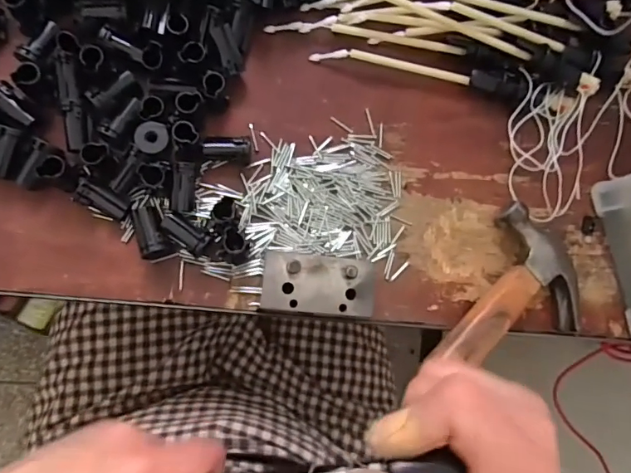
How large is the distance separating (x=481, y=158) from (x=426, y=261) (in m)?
0.10

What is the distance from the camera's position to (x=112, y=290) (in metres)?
0.35

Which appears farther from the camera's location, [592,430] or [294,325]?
[592,430]

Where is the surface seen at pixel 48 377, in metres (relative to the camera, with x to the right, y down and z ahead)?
(-0.250, 0.133, 0.448)

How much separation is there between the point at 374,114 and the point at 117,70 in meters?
0.20

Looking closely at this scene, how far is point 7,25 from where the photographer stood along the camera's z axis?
348mm

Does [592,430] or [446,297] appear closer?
[446,297]

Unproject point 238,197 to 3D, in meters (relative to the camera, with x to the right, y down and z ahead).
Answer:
(-0.059, -0.030, 0.366)

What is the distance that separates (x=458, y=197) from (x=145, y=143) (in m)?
0.25

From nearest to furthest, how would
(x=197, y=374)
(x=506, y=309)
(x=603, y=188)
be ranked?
(x=506, y=309), (x=603, y=188), (x=197, y=374)

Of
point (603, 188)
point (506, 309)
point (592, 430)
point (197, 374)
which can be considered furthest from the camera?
point (592, 430)

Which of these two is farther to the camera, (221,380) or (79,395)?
(221,380)

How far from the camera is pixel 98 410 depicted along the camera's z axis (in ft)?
1.38

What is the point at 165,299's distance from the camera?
1.147ft

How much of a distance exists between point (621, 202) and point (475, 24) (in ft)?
0.62

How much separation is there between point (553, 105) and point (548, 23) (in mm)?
67

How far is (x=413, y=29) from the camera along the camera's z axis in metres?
0.39

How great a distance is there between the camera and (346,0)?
1.255ft

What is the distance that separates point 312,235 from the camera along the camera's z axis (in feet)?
1.21

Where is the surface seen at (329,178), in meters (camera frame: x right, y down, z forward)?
(0.011, -0.046, 0.378)

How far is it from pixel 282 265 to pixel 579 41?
0.32m

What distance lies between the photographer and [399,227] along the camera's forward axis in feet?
1.27

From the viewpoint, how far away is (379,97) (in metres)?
0.39
